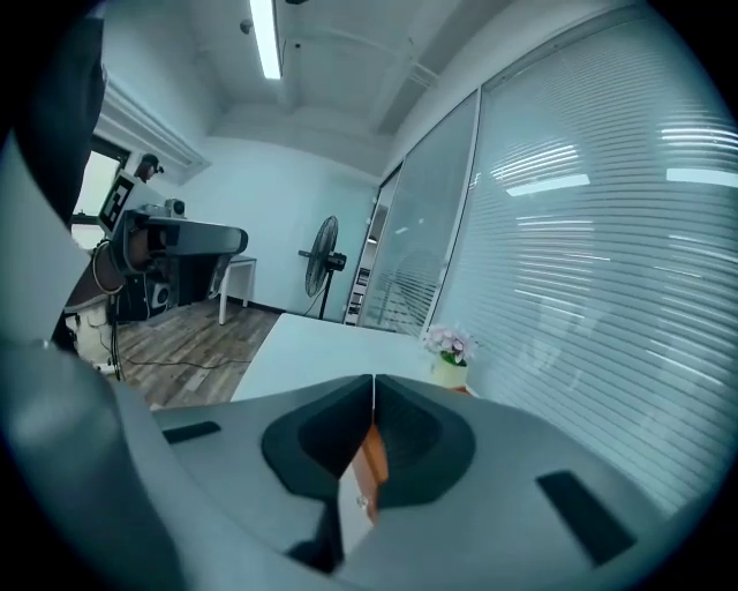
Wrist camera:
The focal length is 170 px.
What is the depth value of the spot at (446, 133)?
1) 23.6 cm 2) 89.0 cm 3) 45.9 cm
2) 89.0 cm

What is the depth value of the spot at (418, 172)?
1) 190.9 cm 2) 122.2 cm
2) 122.2 cm

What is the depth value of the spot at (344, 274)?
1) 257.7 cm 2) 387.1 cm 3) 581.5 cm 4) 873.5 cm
1) 257.7 cm

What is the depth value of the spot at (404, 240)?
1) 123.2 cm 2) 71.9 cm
1) 123.2 cm

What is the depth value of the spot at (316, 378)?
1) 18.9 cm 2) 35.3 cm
2) 35.3 cm

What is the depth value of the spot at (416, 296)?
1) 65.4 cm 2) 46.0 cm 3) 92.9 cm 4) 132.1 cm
3) 92.9 cm

